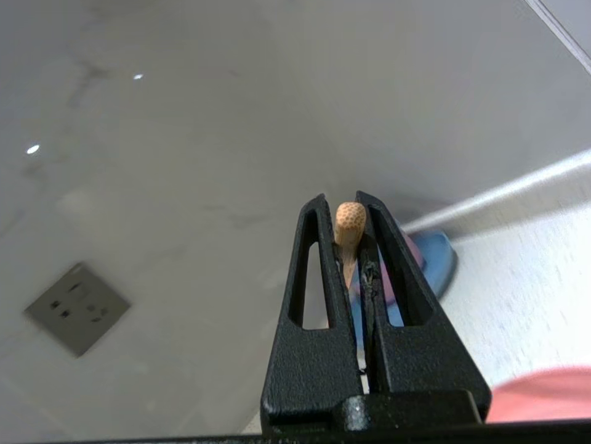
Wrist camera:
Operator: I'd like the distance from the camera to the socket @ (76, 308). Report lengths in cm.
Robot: about 51.5 centimetres
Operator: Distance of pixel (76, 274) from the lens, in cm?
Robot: about 52.2 centimetres
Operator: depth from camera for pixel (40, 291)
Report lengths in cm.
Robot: about 50.6 centimetres
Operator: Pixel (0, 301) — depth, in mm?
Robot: about 491 millimetres
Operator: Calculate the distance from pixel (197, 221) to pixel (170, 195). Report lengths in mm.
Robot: about 51 millimetres
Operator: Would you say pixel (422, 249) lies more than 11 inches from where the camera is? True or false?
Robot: true
